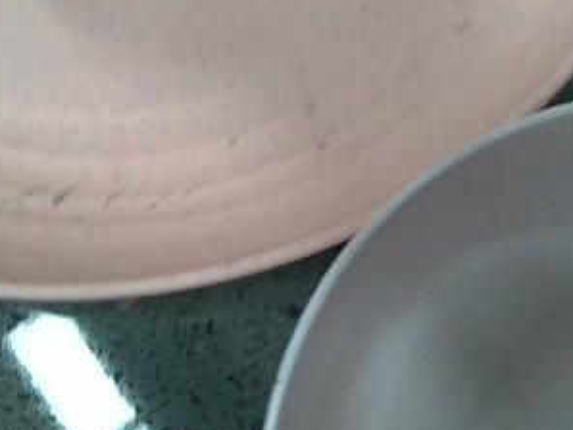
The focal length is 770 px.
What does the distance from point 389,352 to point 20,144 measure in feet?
0.28

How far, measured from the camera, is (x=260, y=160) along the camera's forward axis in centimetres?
15.4

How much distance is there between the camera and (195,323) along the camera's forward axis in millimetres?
153

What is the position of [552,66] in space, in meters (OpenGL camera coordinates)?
(0.046, 0.025, -0.132)

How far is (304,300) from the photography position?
0.15 metres

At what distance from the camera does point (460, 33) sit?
15.8cm

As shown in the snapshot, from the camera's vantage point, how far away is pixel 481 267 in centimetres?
15.2

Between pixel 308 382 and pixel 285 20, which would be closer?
pixel 308 382

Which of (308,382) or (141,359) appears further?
(141,359)

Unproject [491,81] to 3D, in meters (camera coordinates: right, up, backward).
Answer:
(0.038, 0.025, -0.145)

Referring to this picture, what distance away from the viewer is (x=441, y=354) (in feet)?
0.49

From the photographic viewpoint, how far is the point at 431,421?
5.78 inches

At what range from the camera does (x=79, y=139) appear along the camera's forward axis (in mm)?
158

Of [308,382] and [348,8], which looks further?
[348,8]

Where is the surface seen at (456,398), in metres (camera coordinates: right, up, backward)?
(0.034, -0.036, -0.148)

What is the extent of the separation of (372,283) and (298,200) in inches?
1.03

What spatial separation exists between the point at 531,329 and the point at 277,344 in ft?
0.17

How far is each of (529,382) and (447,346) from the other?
18 millimetres

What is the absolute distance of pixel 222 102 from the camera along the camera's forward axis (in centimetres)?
15.9

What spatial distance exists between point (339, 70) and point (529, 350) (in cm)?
6.8

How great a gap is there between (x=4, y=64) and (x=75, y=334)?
5.8 cm
